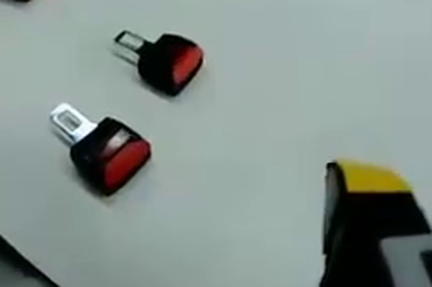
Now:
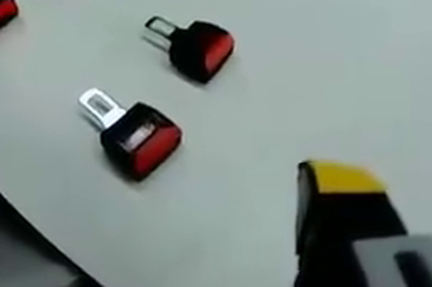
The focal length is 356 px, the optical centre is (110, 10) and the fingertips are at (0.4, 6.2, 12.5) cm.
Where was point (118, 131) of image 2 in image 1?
[87, 146]
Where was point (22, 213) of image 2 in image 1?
out of view
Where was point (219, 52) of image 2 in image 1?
[187, 65]
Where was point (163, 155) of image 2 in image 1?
[133, 169]
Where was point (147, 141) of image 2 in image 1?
[116, 156]
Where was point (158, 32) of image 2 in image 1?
[127, 46]
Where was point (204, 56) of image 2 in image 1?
[172, 69]
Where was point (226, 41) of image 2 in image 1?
[194, 53]
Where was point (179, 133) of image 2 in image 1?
[148, 147]
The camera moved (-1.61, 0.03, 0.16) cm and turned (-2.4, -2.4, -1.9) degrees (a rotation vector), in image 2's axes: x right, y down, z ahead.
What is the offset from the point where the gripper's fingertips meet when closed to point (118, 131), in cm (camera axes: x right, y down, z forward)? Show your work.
In image 1: (87, 146)
Lens distortion: too large to triangulate
Depth: about 25.7 cm
Right of the camera: about 0.6 cm
Down from the camera: about 9.1 cm
Offset = (right, down, depth) - fingertips = (0.6, 9.1, 25.7) - (0.4, 6.2, 12.5) = (0.2, 2.9, 13.2) cm
If I closed now, would that point be between the fingertips? no
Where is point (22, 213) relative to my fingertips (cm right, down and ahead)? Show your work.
In image 1: out of view, so can't triangulate
Depth: about 23.4 cm
Right of the camera: about -6.7 cm
Down from the camera: about 15.6 cm
Offset = (right, down, depth) - fingertips = (-6.7, 15.6, 23.4) - (0.4, 6.2, 12.5) = (-7.1, 9.4, 10.9) cm
If I closed now, would that point be between the fingertips? no
